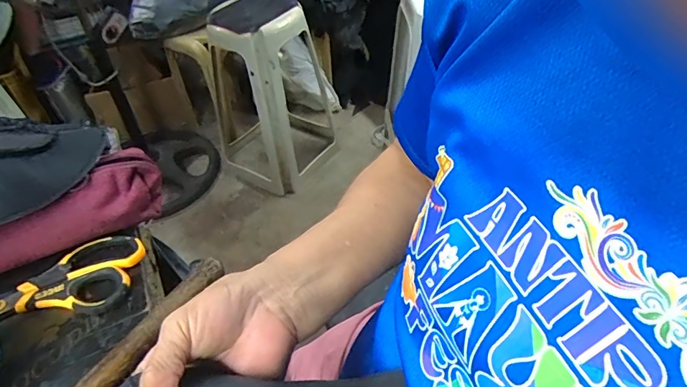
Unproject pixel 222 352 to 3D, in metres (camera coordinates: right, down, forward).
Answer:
(-0.075, 0.099, 0.277)

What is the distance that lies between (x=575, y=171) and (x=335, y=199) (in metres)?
1.37

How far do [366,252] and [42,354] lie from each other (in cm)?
27.8

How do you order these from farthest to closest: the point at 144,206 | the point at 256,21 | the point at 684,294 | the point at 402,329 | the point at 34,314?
the point at 256,21
the point at 144,206
the point at 34,314
the point at 402,329
the point at 684,294

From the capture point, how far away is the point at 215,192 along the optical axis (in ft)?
5.15

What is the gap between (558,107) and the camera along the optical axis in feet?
0.58

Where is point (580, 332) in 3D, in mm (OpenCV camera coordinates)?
(88, 52, 170)

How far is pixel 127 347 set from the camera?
33.5 centimetres

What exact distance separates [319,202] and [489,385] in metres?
1.33

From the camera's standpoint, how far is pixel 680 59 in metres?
0.15

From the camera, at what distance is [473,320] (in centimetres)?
20.5

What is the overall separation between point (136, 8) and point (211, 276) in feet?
4.36

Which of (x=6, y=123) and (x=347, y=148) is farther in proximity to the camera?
(x=347, y=148)

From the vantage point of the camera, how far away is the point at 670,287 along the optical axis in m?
0.15

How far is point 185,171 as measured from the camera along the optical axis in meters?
1.61

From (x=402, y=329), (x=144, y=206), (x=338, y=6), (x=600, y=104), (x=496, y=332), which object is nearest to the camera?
(x=600, y=104)

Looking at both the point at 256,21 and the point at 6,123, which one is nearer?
the point at 6,123

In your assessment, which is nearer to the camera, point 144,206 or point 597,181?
point 597,181

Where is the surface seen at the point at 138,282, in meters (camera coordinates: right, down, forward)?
(-0.190, 0.082, 0.410)

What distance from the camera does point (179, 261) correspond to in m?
0.71

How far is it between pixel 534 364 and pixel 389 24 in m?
1.76

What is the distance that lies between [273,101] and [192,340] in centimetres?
111.3

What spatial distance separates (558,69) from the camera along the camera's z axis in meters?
0.18
